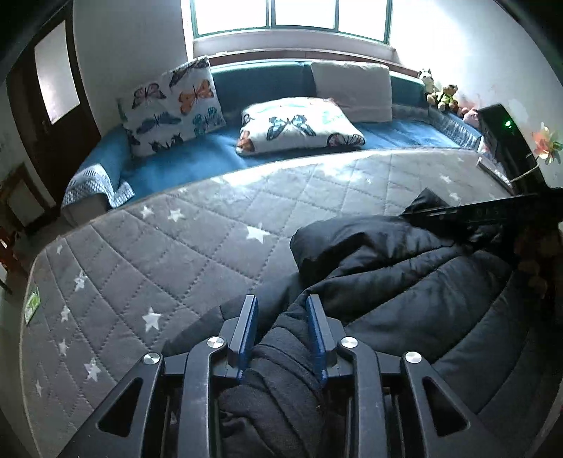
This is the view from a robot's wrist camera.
- From where this photo was taken, how far away is the white cushion at (352, 90) (cm)? Digits only.
= 108.5
- What's the spatial distance between the blue sofa at (197, 155) and the white cushion at (352, 90) (cm)? Digits only.
= 104.3
- Camera distance of the grey star-quilted mattress at (158, 254) (cm)? Digits only.
= 21.9
